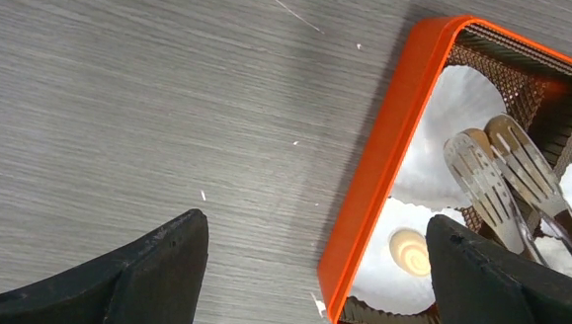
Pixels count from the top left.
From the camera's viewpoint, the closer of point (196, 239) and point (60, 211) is point (196, 239).
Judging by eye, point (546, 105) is twenty-six centimetres from the camera.
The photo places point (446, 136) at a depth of twenty-eight centimetres.
